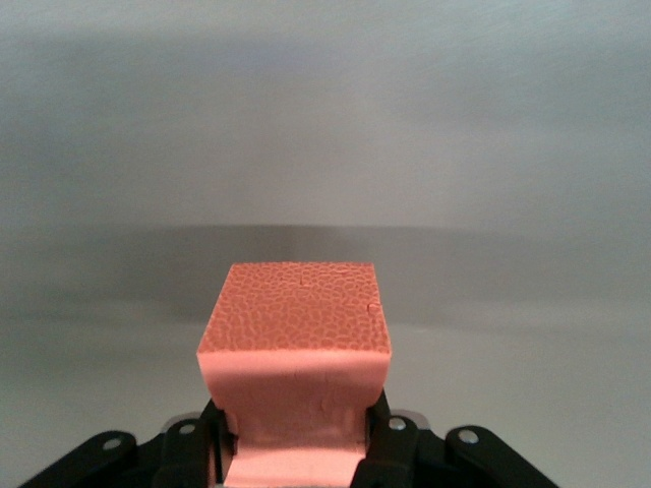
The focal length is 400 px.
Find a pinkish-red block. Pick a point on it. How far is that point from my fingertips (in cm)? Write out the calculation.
Where the fingertips would meet: pixel (302, 388), depth ≈ 16.4 cm
Pinkish-red block: pixel (295, 351), depth ≈ 11.8 cm
Forward = object depth − fingertip depth = 11.8 − 16.4 = -4.6 cm
Right of the fingertips ≈ 0.1 cm
Down from the fingertips ≈ -2.8 cm
Total distance = √(forward² + right² + down²) = √((-4.6)² + 0.1² + (-2.8)²) = 5.4 cm
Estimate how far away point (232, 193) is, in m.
0.216
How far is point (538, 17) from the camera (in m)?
0.175
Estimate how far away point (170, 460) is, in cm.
9.7
